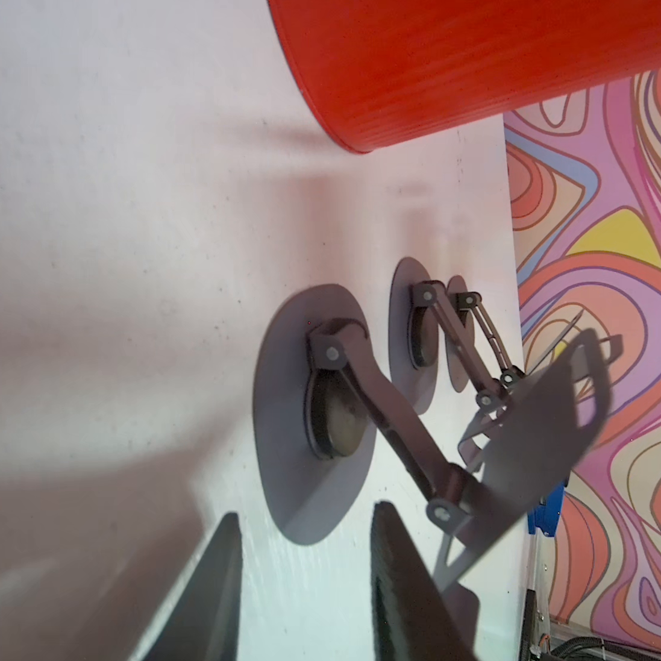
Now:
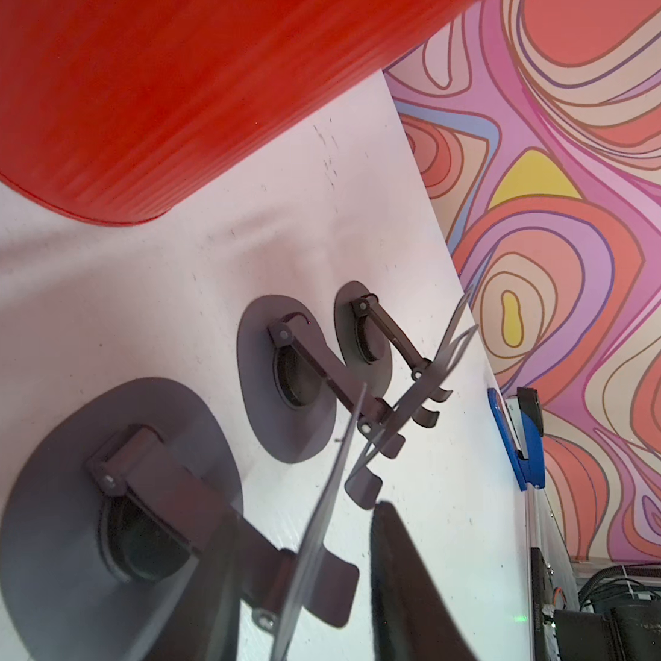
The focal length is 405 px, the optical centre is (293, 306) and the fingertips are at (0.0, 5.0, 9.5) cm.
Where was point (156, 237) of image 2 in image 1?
[361, 170]
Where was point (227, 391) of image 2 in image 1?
[380, 328]
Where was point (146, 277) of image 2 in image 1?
[352, 201]
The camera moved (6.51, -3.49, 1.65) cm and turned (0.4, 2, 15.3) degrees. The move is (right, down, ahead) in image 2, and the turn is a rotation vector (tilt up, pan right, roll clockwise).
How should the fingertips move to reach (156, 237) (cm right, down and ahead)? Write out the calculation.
Match in image 1: (361, 170)
Lens distortion: small
Without the rotation = (361, 170) rotated by (-0.4, -2, -15.3) degrees = (309, 162)
Disparity in x = 309 − 156 = 153 px
Pixels from centre = 309 − 293 = 16 px
Depth = (focal length × move right − pixels from centre × move ahead) / disparity = (405 × 6.51 − 16 × 1.65) / 153 = (2636.55 − 26.4) / 153 = 2610.15 / 153 = 17.1 cm
Right of the camera ≈ -5.8 cm
Down from the camera ≈ -2.7 cm
From the fingertips = (right, down, depth) − fingertips = (-5.8, -2.7, 17.1) − (0.0, 5.0, 9.5) = (-5.8, -7.7, 7.6) cm
Between the fingers? no
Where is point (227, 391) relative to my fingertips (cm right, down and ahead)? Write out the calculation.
Match in image 1: (380, 328)
Lens distortion: small
Without the rotation = (380, 328) rotated by (-0.4, -2, -15.3) degrees = (369, 309)
Disparity in x = 369 − 227 = 142 px
Pixels from centre = 369 − 293 = 76 px
Depth = (focal length × move right − pixels from centre × move ahead) / disparity = (405 × 6.51 − 76 × 1.65) / 142 = (2636.55 − 125.4) / 142 = 2511.15 / 142 = 17.7 cm
Right of the camera ≈ -2.9 cm
Down from the camera ≈ 3.5 cm
From the fingertips = (right, down, depth) − fingertips = (-2.9, 3.5, 17.7) − (0.0, 5.0, 9.5) = (-2.9, -1.5, 8.2) cm
Between the fingers? no
